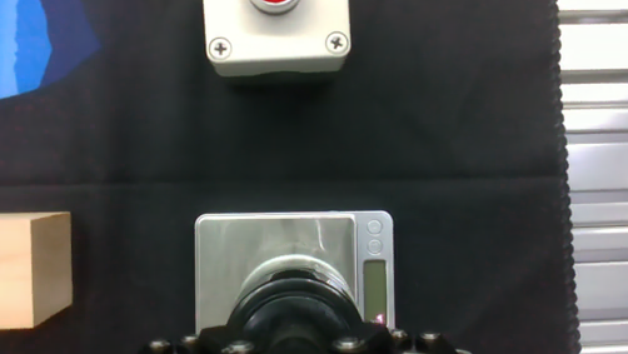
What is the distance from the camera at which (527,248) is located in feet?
1.250

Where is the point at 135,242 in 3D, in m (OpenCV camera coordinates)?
(-0.116, 0.042, 0.367)

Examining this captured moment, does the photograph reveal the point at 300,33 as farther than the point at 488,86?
No

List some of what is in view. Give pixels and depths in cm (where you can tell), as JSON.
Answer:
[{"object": "metal plate", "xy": [228, 244], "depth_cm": 35.9}, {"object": "black round lid", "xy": [298, 302]}]

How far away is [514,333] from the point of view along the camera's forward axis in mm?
380

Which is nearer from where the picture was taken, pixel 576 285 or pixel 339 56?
pixel 339 56

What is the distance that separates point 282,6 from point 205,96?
11.1 centimetres

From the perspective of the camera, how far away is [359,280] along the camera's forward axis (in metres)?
0.367

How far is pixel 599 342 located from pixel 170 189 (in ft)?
0.998

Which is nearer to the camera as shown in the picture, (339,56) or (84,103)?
(339,56)

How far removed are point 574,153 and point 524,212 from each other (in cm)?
5.2

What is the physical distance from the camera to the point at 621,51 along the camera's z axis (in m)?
0.387

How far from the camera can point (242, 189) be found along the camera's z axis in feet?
1.218

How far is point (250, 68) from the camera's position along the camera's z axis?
0.998 feet

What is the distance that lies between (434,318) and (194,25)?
0.820 ft

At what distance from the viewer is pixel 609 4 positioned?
0.386 m

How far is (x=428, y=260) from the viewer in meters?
0.378

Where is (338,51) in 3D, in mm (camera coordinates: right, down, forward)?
(13, -65, 291)
